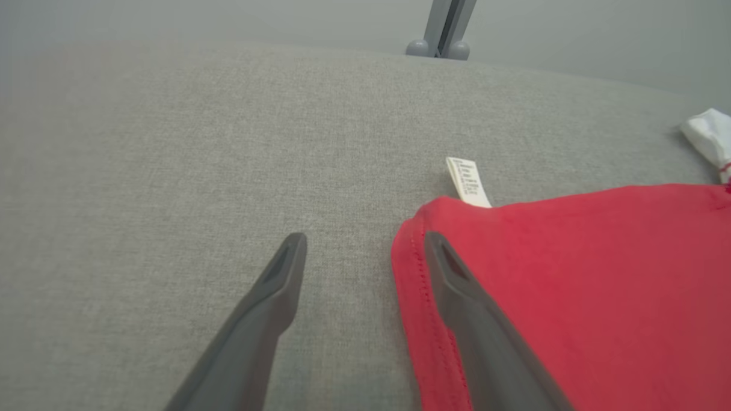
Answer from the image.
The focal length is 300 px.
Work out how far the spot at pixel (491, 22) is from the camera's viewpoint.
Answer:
approximately 0.480 meters
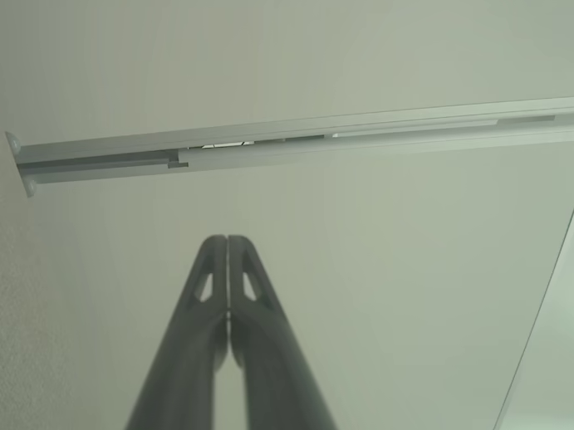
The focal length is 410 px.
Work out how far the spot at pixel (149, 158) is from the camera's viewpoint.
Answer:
approximately 0.622 meters
